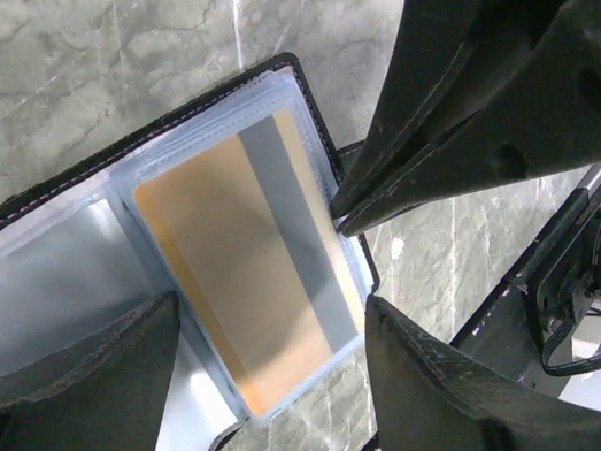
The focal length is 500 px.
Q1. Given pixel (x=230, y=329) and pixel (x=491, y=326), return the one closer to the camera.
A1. pixel (x=230, y=329)

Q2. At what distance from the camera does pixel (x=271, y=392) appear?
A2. roughly 16.2 cm

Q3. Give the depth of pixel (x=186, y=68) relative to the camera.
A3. roughly 15.3 cm

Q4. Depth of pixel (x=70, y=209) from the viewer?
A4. roughly 12.9 cm

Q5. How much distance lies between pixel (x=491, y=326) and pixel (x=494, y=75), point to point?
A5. roughly 22.7 cm

